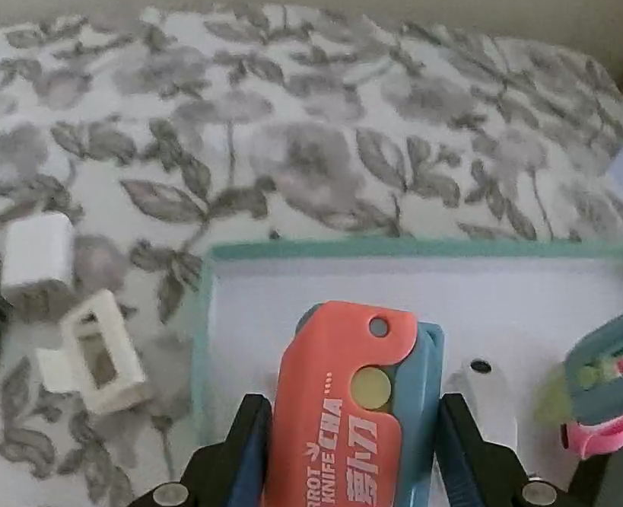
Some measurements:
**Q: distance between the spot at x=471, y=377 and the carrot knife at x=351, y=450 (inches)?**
4.5

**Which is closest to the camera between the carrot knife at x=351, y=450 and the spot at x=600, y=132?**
carrot knife at x=351, y=450

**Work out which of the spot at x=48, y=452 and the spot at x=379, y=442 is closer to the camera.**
spot at x=379, y=442

